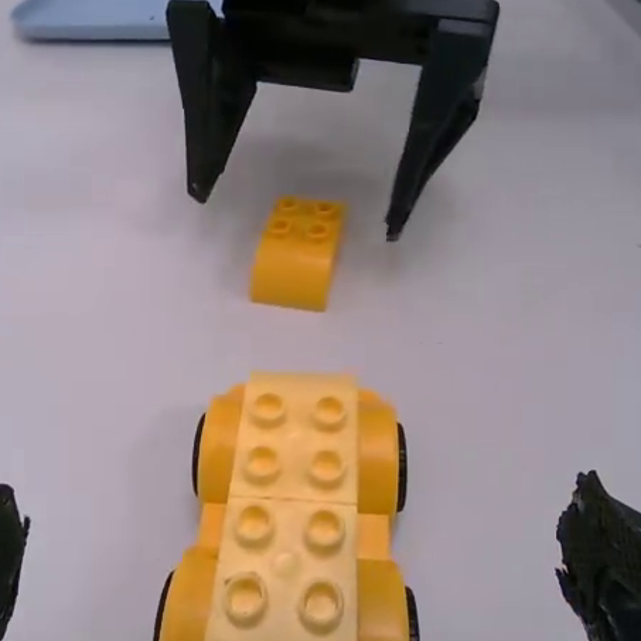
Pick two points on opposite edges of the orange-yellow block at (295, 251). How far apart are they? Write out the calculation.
True size: about 3.2 cm
Endpoints: (257, 246), (335, 258)
Apparent size = sqrt((335 - 257)^2 + (258 - 246)^2) = 79 px
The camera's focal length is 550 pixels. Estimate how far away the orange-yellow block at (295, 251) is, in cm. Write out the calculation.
Distance = focal length * true size / apparent size = 550 * 3.2 / 79 = 22.3 cm
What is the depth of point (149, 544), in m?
0.17
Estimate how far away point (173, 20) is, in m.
0.22
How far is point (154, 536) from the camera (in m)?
0.17
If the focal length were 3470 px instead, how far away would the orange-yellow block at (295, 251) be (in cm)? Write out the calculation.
Distance = focal length * true size / apparent size = 3470 * 3.2 / 79 = 140.6 cm
